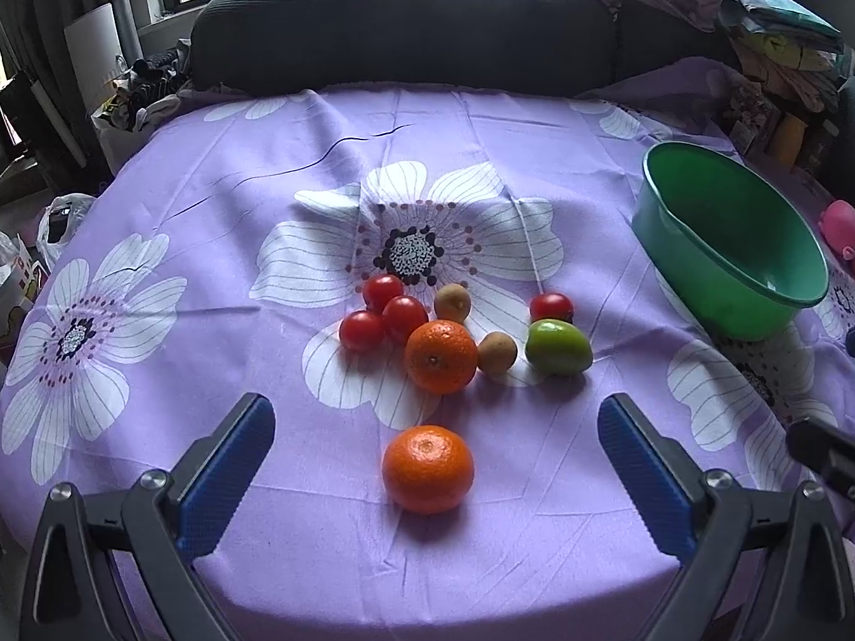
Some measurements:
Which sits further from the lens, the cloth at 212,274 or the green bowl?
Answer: the green bowl
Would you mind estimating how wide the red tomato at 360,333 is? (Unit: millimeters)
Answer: about 29 mm
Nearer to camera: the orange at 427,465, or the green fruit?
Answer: the orange
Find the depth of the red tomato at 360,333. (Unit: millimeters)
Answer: about 235 mm
